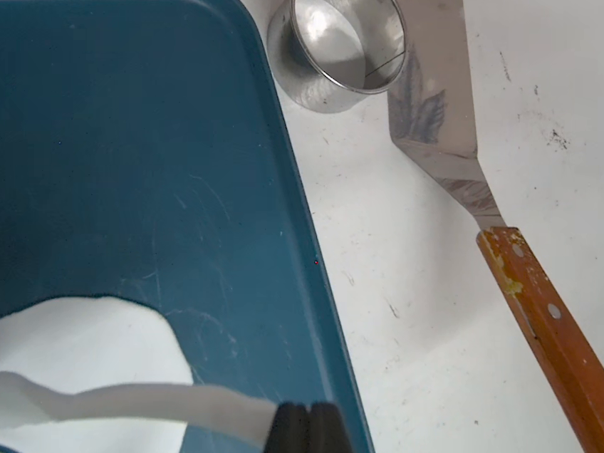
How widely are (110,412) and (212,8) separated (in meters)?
0.168

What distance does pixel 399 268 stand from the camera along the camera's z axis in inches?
10.47

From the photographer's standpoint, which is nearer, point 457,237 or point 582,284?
point 457,237

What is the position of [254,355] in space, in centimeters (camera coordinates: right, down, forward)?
(-2.0, 5.0, 21.7)

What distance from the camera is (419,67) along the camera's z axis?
29.3cm

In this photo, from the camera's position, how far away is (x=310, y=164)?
0.247 meters

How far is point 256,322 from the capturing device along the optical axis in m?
0.219

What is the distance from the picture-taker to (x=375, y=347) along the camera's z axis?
0.829 ft

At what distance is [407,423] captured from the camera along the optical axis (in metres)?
0.256

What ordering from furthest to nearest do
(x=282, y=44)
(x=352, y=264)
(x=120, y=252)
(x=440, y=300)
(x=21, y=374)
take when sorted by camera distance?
(x=440, y=300)
(x=352, y=264)
(x=282, y=44)
(x=120, y=252)
(x=21, y=374)

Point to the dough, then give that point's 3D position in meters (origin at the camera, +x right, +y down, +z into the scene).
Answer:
[83, 362], at (-0.078, 0.044, 0.184)

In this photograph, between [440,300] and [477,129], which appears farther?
[477,129]

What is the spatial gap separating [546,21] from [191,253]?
13.24 inches

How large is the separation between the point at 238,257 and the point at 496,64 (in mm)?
235

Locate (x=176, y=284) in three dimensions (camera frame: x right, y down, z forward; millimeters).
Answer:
(-51, 21, 204)

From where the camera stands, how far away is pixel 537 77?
348mm

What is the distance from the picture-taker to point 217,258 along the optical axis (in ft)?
0.700
